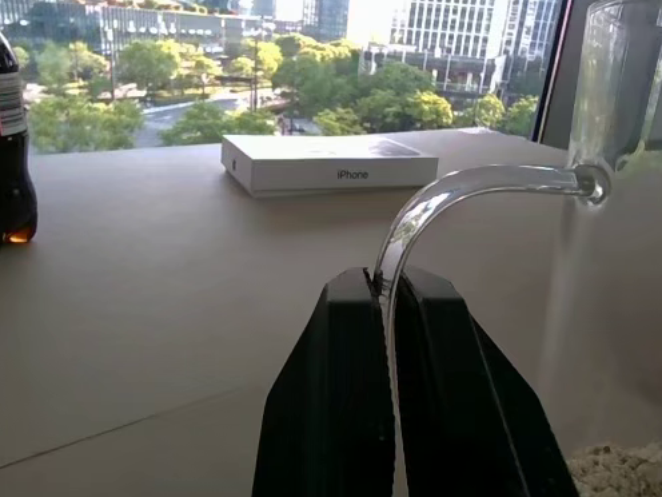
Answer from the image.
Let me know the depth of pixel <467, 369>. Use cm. The camera is 6.7 cm from pixel <467, 369>.
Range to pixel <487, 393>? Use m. Its depth is about 0.064 m.
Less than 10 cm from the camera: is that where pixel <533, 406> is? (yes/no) Yes.
